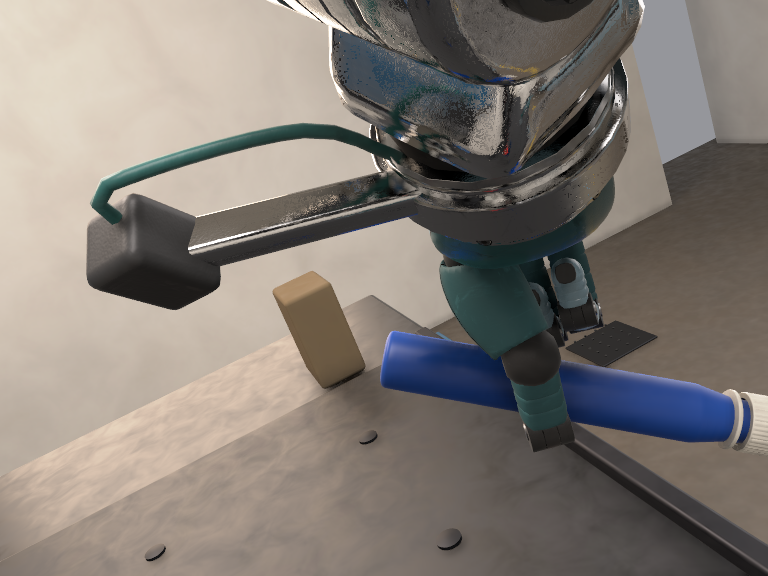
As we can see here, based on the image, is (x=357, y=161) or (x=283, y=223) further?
(x=357, y=161)

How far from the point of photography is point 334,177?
3198 mm

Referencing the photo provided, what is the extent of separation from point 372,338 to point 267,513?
541 millimetres

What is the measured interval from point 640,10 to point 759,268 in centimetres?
305.2

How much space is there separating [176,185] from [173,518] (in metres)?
2.19

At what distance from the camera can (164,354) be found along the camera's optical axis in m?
3.10

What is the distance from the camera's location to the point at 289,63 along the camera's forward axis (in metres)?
3.04

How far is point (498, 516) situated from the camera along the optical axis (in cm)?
76.4

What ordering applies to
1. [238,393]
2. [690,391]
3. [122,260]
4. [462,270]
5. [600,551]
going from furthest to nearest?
[238,393], [600,551], [690,391], [462,270], [122,260]

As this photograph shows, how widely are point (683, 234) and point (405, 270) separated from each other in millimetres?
1343

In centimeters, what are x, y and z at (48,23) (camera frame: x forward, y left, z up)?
(271.9, 127.7, 100.7)

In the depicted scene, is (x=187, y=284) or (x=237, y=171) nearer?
(x=187, y=284)

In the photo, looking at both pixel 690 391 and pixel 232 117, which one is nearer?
pixel 690 391

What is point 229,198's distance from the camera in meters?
3.06

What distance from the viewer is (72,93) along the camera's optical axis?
9.157ft

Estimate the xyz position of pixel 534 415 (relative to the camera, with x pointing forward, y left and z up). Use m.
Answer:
(0.228, -0.048, -0.041)

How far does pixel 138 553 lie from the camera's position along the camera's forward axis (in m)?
0.96

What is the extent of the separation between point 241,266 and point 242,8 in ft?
3.53

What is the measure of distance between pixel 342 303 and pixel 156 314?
0.83 meters

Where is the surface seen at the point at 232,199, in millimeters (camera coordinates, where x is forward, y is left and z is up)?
(3070, 651, 381)

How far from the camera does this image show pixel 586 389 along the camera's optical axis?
10.12 inches

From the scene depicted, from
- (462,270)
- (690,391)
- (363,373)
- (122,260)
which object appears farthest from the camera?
(363,373)

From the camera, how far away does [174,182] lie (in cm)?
297.9
